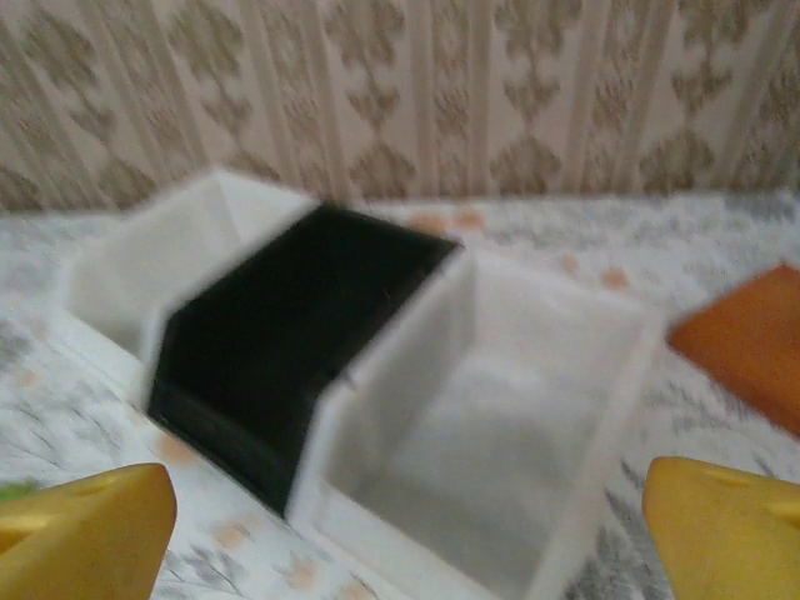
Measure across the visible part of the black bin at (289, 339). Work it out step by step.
Real span: about 17.9 cm
Edges: (202, 454), (357, 213)
Apparent span = sqrt((357 - 202)^2 + (454 - 213)^2) = 287 px
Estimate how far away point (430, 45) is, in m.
0.410
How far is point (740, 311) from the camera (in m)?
0.325
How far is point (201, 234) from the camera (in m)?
0.415
